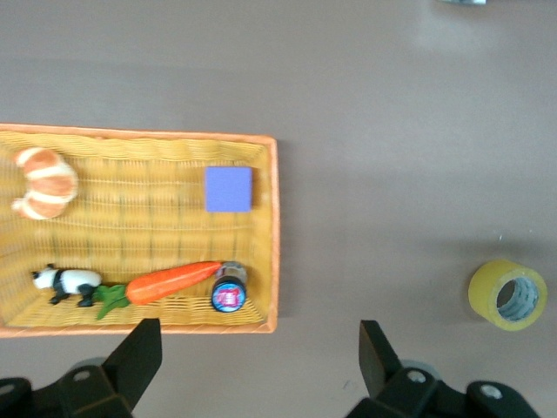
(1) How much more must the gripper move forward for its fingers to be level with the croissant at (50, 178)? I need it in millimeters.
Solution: About 286 mm
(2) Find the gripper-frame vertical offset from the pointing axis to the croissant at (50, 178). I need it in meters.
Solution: Up 0.08 m
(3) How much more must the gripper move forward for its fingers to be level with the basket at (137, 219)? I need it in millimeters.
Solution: About 348 mm
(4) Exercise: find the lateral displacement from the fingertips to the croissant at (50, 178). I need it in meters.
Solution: Left 0.29 m
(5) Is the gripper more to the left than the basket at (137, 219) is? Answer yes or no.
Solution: No
